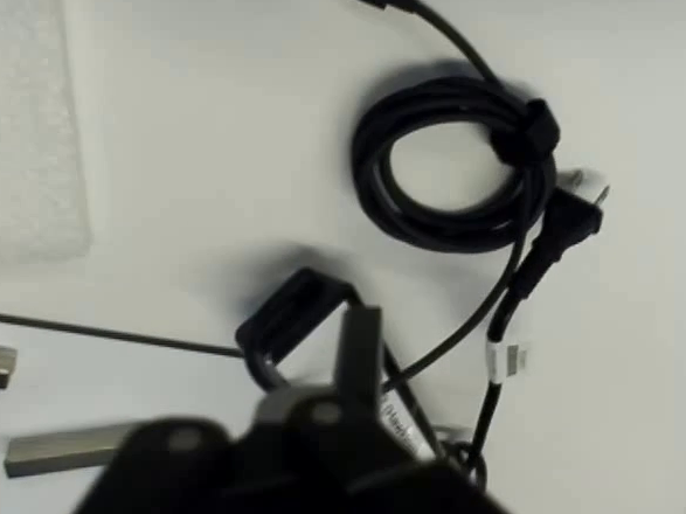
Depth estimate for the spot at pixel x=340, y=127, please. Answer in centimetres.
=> About 34.8 cm.
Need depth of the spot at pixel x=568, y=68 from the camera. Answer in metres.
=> It's about 0.349 m away.
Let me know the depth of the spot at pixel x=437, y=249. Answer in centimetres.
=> About 35.4 cm from the camera.
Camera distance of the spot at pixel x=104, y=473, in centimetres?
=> 10.9 cm, roughly.
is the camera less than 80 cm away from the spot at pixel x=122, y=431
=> Yes.
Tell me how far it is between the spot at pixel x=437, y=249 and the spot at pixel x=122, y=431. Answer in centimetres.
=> 16.9 cm or so.
